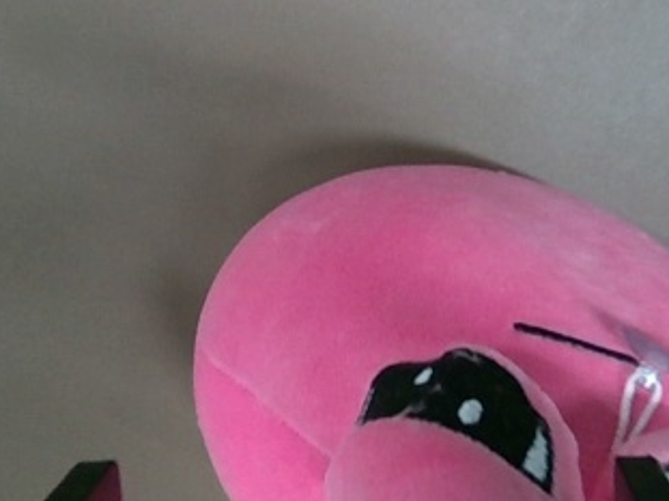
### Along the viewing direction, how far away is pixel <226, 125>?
About 320 millimeters

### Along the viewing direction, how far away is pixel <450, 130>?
About 310 millimeters

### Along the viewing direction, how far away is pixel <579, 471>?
About 174 millimeters

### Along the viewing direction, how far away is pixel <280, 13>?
About 307 millimeters

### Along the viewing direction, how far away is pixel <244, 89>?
About 316 millimeters

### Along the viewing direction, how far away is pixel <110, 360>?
About 351 millimeters

